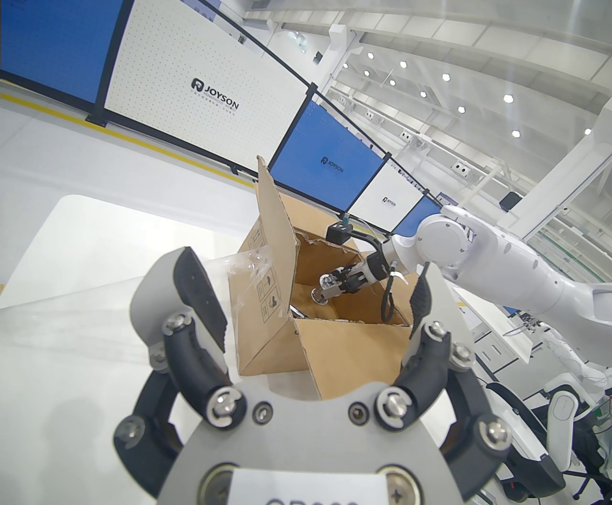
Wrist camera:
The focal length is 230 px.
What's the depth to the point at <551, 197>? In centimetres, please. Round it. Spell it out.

Four hundred twelve centimetres.

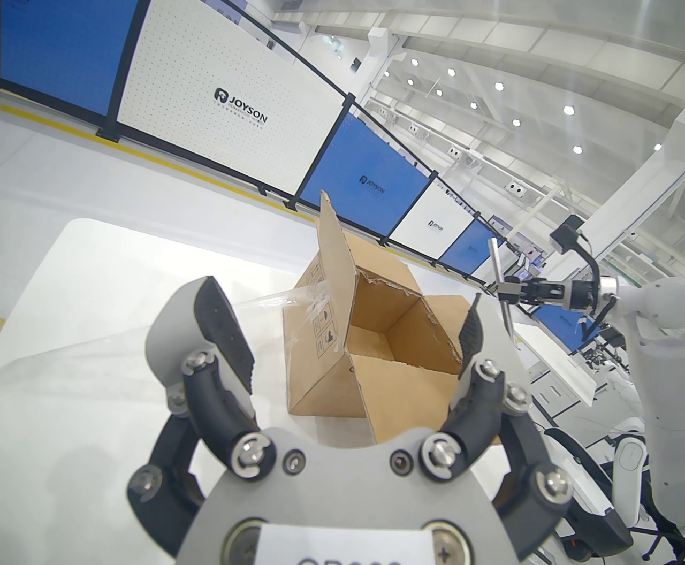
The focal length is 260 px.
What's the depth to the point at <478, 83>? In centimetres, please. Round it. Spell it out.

Five hundred sixty-two centimetres.

